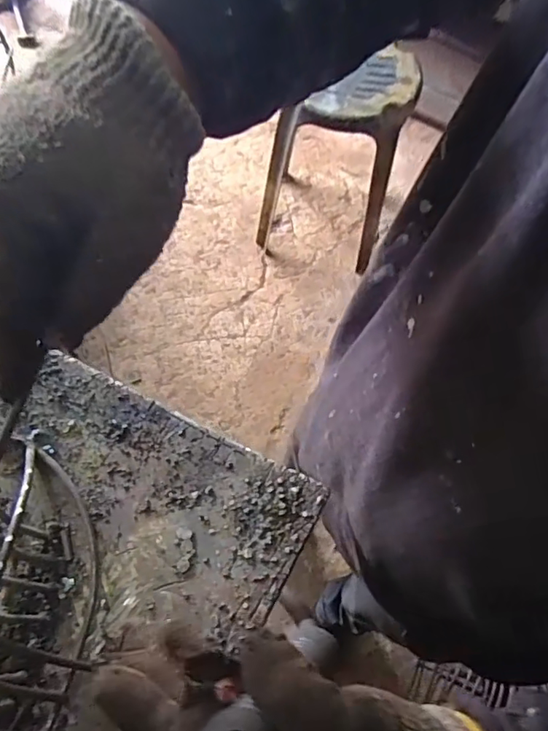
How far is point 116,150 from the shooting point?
0.213 m

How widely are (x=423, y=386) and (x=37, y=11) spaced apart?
2.335 metres

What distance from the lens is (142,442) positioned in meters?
0.372

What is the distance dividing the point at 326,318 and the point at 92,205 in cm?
138.7

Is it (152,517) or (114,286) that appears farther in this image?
(152,517)

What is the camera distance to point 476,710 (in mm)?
257

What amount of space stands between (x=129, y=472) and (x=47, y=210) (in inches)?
8.08

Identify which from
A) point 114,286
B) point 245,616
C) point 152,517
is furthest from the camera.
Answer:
point 152,517

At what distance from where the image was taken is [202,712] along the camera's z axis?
8.27 inches

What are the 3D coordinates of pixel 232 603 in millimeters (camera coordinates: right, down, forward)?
(-30, 158, 316)

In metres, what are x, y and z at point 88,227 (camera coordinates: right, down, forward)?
(-0.074, -0.047, 0.214)

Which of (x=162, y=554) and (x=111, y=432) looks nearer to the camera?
(x=162, y=554)

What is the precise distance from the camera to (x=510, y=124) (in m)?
0.232

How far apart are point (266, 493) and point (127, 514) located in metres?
0.096

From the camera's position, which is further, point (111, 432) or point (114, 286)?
point (111, 432)

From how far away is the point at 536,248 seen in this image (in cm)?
21.2

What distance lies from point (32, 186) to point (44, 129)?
0.79 inches

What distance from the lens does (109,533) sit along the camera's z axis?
1.100 ft

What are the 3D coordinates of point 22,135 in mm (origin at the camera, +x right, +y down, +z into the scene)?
(-93, -76, 204)

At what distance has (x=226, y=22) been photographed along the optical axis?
0.776 ft

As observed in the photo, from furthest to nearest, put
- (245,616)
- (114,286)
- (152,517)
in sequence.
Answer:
1. (152,517)
2. (245,616)
3. (114,286)

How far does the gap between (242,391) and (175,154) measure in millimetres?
1203

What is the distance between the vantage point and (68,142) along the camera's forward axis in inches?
8.08
